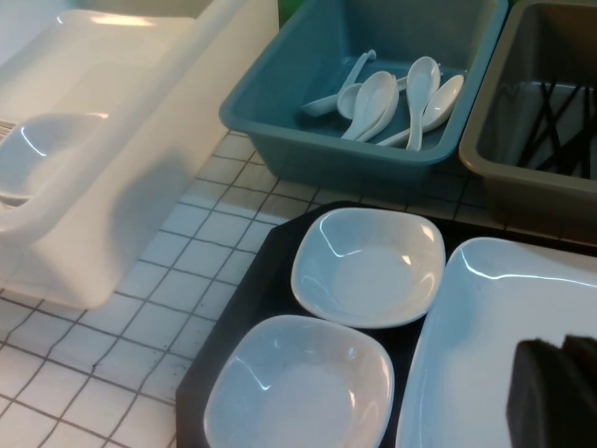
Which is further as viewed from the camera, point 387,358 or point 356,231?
point 356,231

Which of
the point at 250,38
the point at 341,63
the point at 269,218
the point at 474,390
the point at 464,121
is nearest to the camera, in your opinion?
the point at 474,390

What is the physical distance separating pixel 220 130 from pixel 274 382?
31.8 centimetres

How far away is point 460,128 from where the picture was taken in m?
0.49

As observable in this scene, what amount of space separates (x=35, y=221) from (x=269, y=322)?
0.18m

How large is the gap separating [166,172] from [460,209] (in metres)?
0.29

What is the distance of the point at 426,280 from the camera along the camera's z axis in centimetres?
46.9

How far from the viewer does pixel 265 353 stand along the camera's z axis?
44.5cm

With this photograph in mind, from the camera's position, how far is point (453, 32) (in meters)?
0.67

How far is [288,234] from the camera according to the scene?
0.52 metres

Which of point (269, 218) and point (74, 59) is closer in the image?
point (269, 218)

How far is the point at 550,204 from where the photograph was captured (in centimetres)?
46.3

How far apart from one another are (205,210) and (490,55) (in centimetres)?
33.2

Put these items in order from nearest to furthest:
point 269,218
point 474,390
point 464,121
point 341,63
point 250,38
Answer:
point 474,390 → point 464,121 → point 269,218 → point 250,38 → point 341,63

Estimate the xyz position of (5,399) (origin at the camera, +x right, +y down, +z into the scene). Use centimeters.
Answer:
(-23.7, 14.3, 47.9)

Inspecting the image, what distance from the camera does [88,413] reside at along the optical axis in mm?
458

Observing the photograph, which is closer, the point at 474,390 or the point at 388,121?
the point at 474,390

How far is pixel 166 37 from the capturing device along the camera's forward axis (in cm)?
79.9

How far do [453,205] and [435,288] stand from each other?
0.13 metres

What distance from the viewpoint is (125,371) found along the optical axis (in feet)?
1.57

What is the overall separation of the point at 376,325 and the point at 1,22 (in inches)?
25.47

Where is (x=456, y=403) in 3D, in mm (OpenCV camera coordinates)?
(117, 133, 409)

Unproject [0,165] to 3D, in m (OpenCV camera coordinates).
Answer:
(-0.270, -0.053, 0.542)
